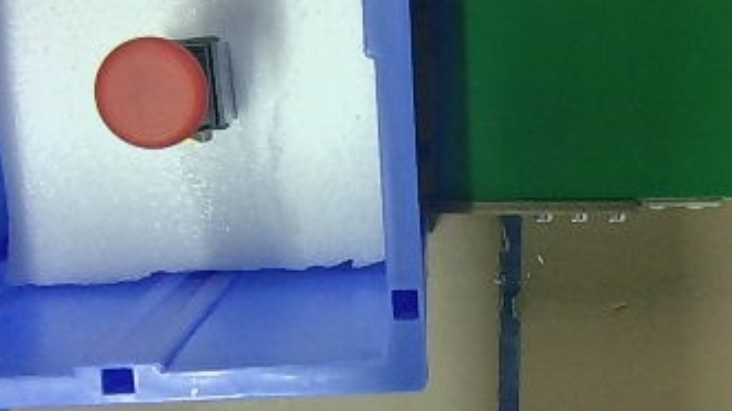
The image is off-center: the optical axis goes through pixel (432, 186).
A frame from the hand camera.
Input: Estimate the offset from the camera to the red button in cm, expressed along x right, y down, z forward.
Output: (-9.5, -3.4, 34.5)
